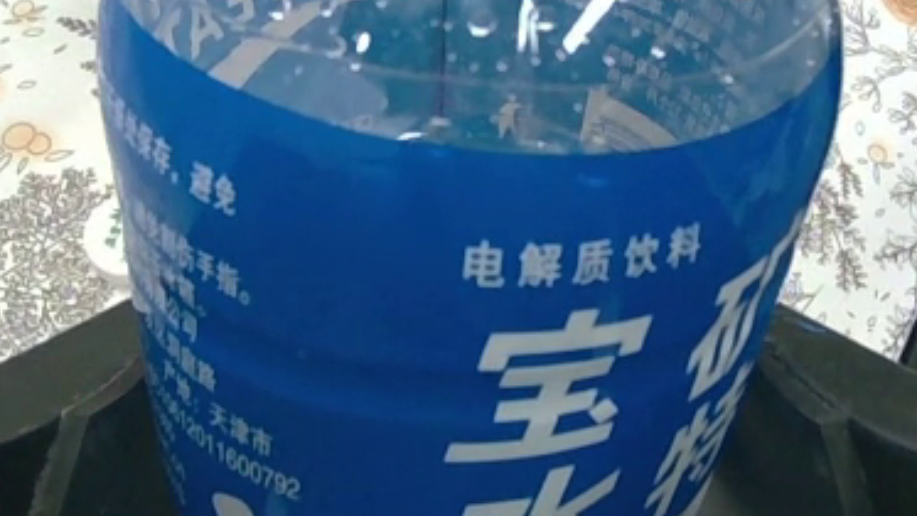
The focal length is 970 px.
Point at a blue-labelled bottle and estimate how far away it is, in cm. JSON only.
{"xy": [470, 8], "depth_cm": 6.1}
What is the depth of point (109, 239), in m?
0.34
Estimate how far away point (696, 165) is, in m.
0.06
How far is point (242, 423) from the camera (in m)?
0.07
